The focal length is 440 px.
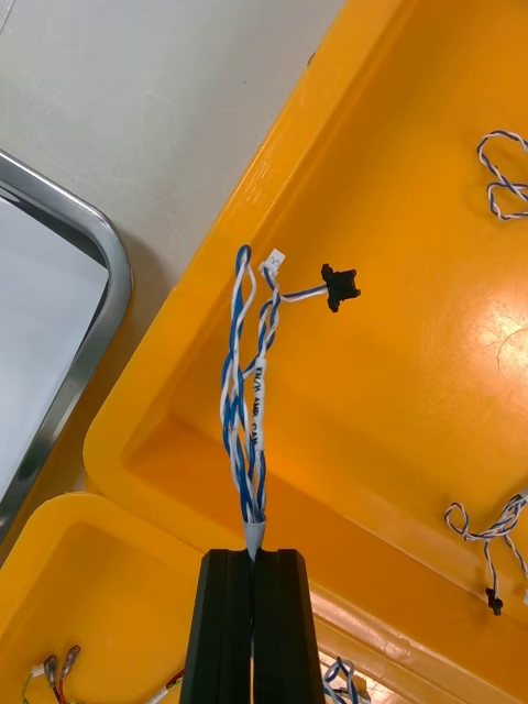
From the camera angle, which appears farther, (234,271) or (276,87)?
(276,87)

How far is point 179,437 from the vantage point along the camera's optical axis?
0.23 meters

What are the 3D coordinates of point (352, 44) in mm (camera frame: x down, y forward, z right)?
(-105, 147, 34)

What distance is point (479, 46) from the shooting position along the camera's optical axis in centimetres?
20.2

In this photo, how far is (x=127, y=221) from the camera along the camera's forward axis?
0.23 m

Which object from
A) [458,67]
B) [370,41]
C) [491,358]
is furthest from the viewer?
[491,358]

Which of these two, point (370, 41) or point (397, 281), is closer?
point (370, 41)

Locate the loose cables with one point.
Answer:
(501,186)

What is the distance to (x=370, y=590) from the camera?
0.694 ft

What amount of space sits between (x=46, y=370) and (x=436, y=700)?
25.7 cm

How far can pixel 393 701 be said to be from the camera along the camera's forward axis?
0.28 meters

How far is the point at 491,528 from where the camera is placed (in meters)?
0.25

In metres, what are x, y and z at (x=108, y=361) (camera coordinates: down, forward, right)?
(0.005, 0.241, -0.081)

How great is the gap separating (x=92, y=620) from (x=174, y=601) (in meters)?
0.06

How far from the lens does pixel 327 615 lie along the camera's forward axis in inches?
7.72

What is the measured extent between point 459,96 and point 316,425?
181 mm

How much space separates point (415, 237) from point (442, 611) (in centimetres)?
20.1

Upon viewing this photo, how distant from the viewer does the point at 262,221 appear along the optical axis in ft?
0.53
